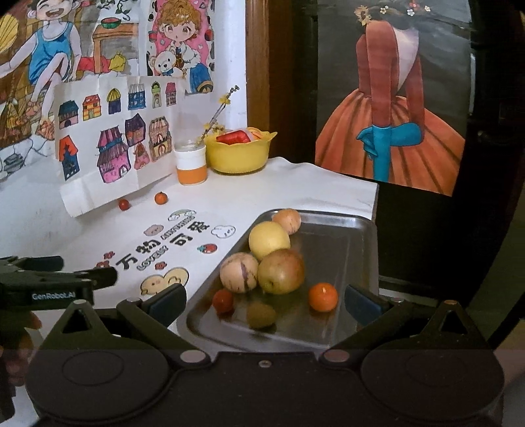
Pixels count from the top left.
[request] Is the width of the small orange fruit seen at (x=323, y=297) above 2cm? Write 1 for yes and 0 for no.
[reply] 1
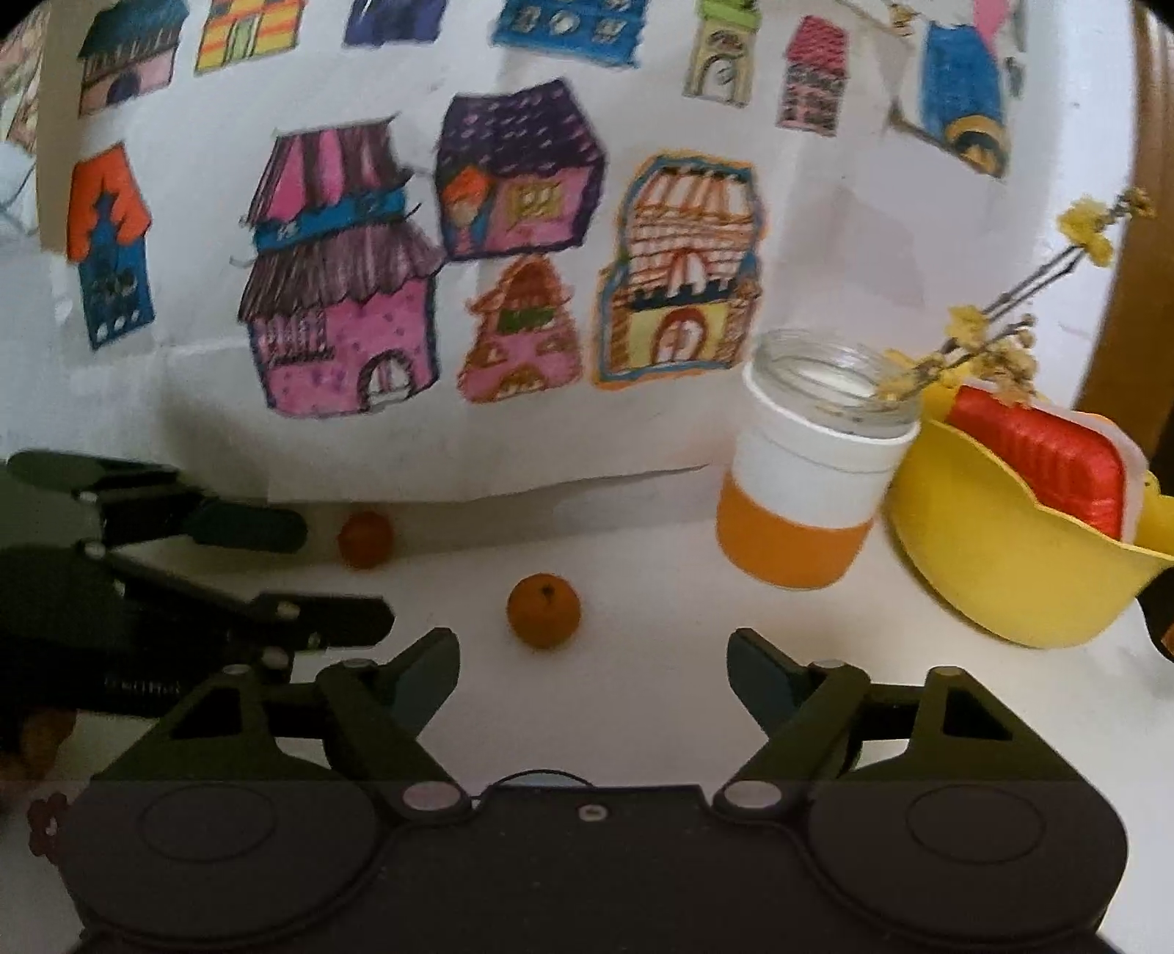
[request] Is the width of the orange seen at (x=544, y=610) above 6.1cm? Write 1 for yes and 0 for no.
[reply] 0
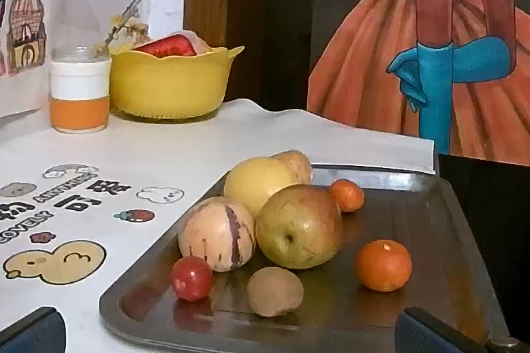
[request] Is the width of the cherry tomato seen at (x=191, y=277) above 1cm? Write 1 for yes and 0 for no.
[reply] 1
